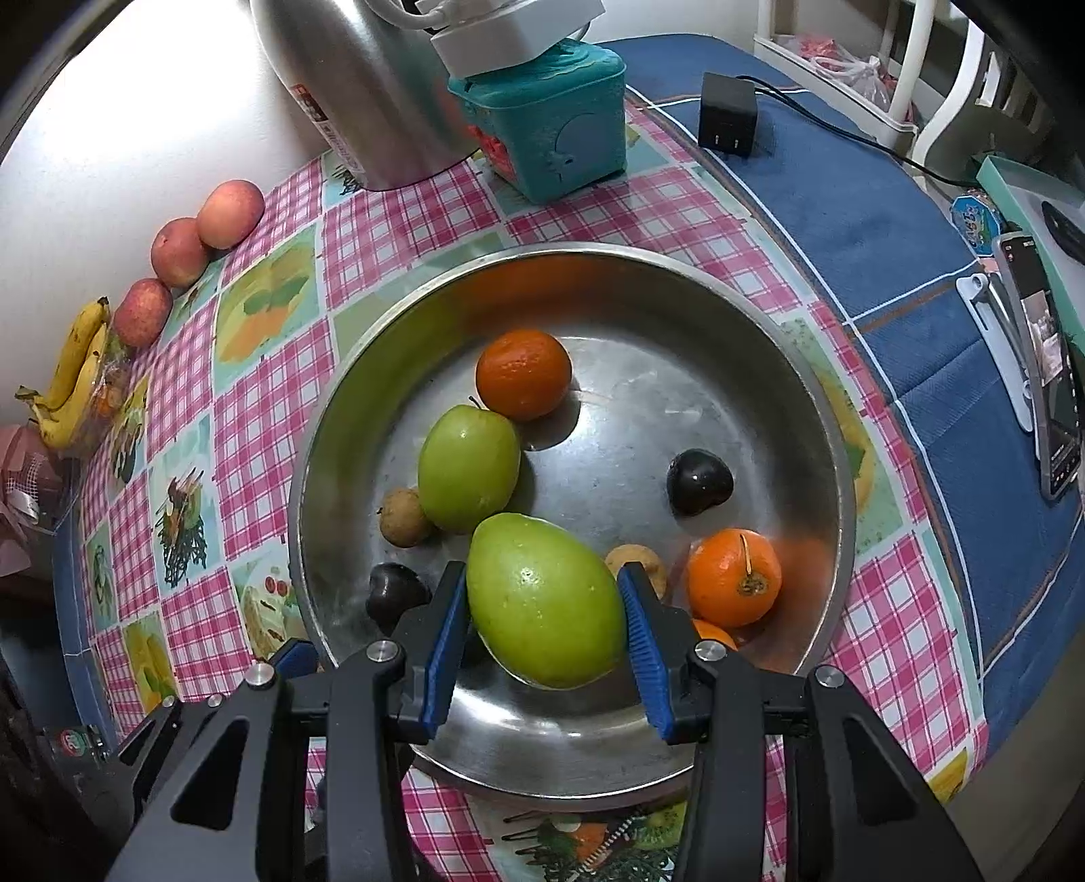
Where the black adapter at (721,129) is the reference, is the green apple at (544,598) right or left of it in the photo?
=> left
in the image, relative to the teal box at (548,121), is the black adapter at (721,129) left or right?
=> right
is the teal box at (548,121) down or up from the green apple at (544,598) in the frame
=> up
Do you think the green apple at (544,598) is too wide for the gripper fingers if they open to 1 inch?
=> yes
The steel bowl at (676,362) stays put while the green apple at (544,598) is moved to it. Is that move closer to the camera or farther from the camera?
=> farther
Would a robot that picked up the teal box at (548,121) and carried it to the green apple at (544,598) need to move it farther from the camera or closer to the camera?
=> closer
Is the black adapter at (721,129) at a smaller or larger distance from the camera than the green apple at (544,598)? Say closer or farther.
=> farther
